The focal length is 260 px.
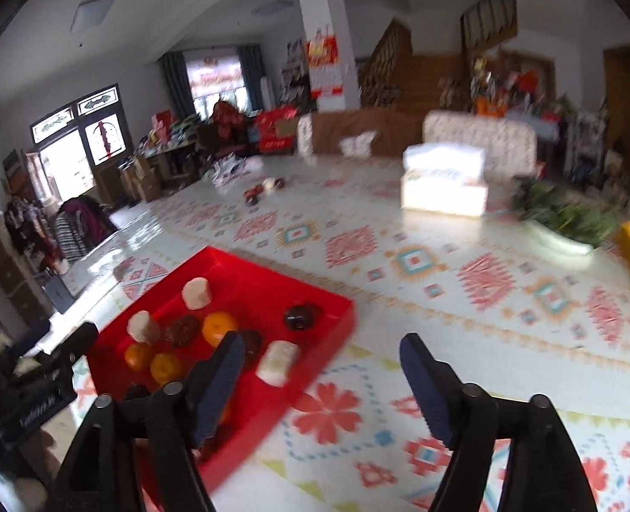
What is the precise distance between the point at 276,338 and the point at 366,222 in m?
0.238

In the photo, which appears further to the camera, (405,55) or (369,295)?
(405,55)

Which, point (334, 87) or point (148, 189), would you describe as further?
point (148, 189)

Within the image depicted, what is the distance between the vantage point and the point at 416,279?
0.924 ft

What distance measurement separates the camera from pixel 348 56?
2.143 m

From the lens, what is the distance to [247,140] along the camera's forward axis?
3.536 m

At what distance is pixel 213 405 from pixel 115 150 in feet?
18.263

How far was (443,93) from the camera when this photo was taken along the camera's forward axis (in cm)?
271.2

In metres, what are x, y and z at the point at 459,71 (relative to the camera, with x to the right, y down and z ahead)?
(2.104, -2.755, 2.741)

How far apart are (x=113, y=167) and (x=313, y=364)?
539.8 centimetres

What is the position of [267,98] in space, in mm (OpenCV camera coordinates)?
(-1292, -4225, 6073)

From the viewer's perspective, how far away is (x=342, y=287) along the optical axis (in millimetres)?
292

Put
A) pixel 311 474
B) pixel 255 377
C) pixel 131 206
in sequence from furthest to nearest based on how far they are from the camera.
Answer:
pixel 131 206
pixel 255 377
pixel 311 474

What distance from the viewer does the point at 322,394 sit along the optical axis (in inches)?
7.49

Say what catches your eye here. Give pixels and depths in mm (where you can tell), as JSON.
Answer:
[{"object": "tray", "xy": [325, 334]}, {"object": "dark fruit", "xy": [298, 316], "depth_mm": 236}]

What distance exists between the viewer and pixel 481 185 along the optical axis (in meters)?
0.344

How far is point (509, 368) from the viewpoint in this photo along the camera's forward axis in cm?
16.6

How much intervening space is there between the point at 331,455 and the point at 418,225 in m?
0.329
